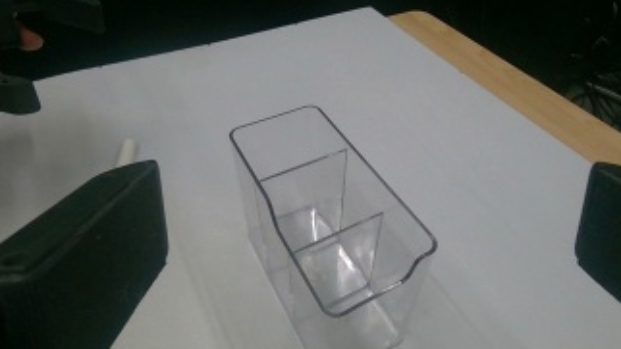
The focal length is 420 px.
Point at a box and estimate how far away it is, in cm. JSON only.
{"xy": [340, 290], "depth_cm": 28.8}
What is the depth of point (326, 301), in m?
0.282
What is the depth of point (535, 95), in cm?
50.4
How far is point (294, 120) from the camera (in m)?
0.276
